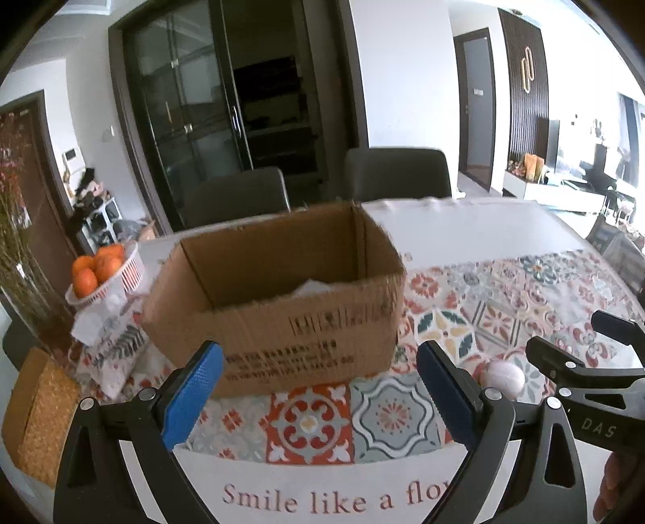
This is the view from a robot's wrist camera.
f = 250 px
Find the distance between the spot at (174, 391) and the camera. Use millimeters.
~69 mm.

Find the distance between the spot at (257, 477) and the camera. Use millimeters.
~186 mm.

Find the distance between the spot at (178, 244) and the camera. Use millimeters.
~275 mm.

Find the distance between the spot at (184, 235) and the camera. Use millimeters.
~666 mm.

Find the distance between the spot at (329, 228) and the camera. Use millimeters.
~301 mm.

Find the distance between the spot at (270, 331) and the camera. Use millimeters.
~189 mm.

